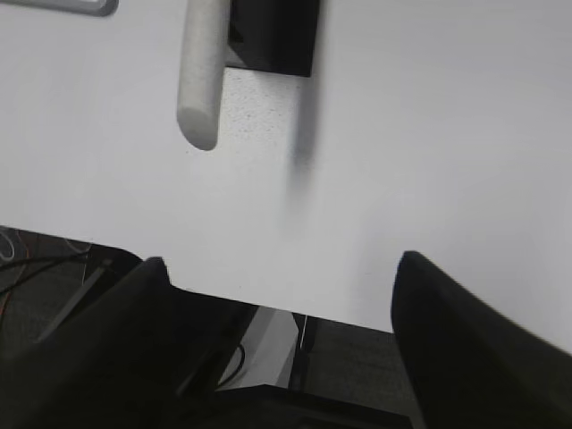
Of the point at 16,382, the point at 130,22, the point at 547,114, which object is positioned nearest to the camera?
the point at 16,382

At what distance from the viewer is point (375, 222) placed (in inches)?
13.37

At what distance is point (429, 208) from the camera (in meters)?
0.33

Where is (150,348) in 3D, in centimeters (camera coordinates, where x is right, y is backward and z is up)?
(-3.2, -10.4, -3.5)

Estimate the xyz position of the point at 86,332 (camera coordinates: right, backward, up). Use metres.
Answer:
(-0.037, -0.081, -0.025)

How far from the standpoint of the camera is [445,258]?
0.34 metres

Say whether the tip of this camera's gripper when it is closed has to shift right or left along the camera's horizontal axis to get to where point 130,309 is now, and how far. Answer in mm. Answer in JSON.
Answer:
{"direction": "left", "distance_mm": 32}

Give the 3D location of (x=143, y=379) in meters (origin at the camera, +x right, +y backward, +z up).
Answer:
(-0.033, -0.100, -0.041)

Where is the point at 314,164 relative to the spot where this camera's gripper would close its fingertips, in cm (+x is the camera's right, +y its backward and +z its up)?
(2.2, -22.2, 5.2)

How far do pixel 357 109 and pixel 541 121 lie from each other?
0.13 m

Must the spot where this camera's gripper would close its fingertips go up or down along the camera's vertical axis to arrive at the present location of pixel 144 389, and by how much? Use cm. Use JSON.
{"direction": "down", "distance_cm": 1.8}

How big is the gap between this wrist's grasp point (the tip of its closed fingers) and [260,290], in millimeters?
239

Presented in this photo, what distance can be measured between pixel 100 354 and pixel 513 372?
68 millimetres

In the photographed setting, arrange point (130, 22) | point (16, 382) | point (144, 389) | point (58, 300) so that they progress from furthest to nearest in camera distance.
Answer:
point (58, 300)
point (130, 22)
point (144, 389)
point (16, 382)

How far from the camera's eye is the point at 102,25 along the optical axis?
1.180 ft

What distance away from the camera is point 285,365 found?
814 millimetres

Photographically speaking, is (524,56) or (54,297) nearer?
(524,56)

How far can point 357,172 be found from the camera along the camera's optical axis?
0.34 meters

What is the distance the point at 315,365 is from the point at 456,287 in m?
1.02

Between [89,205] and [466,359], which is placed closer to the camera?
[466,359]

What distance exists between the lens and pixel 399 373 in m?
1.02

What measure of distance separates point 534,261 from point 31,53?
1.416 feet

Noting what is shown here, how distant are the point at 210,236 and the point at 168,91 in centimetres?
12.2

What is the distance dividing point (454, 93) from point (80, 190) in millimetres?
308

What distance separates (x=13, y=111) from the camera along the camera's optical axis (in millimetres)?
372

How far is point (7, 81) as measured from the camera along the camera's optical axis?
14.63 inches

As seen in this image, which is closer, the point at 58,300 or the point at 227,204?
the point at 227,204
